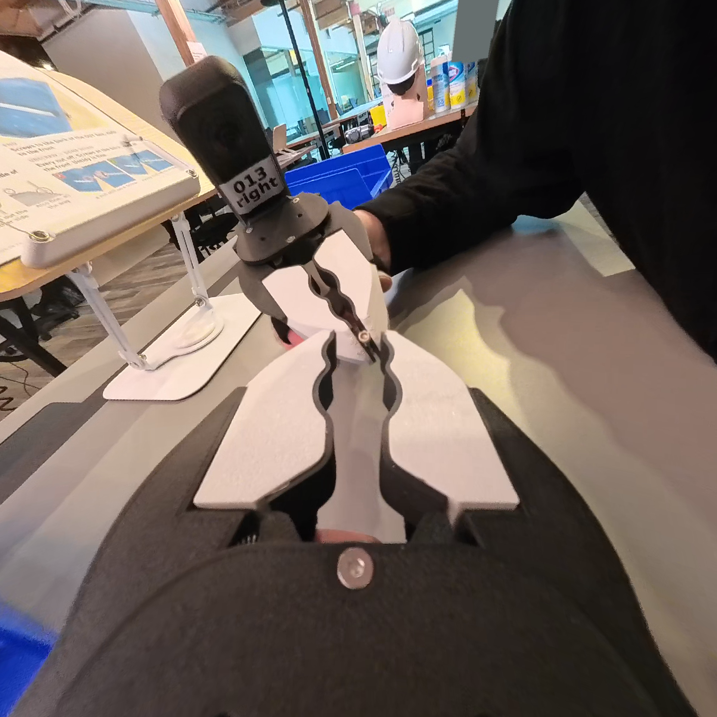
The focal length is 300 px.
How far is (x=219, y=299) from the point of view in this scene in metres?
0.512

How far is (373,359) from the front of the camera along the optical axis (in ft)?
0.520

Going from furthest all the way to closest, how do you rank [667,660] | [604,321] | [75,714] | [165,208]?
[165,208] > [604,321] > [667,660] > [75,714]

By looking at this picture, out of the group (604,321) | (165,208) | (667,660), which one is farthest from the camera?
(165,208)

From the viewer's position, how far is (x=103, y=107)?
1.252 feet

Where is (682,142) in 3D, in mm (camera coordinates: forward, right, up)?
(184, 198, 132)

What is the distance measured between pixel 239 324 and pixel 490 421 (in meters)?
0.403

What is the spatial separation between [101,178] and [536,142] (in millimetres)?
446

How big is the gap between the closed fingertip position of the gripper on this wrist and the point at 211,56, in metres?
0.163

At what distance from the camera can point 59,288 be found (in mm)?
3532

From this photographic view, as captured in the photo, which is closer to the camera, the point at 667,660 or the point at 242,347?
the point at 667,660

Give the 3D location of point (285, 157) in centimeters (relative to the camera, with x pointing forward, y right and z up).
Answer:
(316.7, -76.5, 211.7)

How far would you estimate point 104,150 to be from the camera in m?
0.342

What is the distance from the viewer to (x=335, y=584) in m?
0.047

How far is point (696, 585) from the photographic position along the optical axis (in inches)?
5.04

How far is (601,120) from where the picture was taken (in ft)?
0.754

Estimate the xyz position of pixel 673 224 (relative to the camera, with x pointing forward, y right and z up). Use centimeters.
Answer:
(20.7, 21.7, 9.3)

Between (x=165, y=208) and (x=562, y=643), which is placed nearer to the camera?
(x=562, y=643)

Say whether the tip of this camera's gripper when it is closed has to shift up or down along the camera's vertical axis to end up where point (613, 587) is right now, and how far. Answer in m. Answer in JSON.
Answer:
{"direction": "down", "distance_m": 0.048}

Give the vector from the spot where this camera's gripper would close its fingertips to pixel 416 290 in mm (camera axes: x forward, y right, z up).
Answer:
(223, 71, 72)

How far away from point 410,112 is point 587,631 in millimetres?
2011

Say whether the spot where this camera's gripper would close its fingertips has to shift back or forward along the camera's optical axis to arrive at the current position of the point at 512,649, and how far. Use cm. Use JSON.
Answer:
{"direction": "back", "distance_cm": 10.2}

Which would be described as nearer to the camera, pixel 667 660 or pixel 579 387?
pixel 667 660

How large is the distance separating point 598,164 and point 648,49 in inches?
3.08

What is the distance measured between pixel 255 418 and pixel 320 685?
0.183ft

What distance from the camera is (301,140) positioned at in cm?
382.6

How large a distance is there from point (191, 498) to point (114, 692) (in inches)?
1.12
